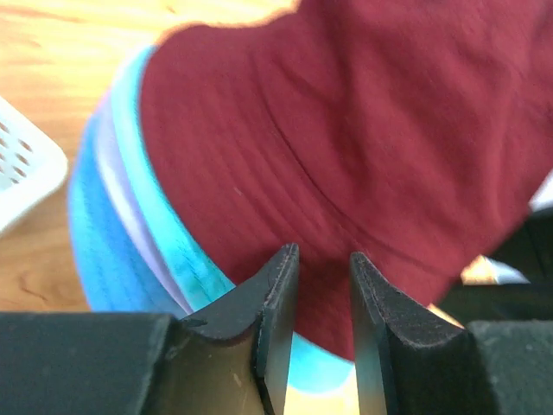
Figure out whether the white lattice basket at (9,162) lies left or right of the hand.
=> Left.
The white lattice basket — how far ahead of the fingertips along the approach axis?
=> 79 mm.
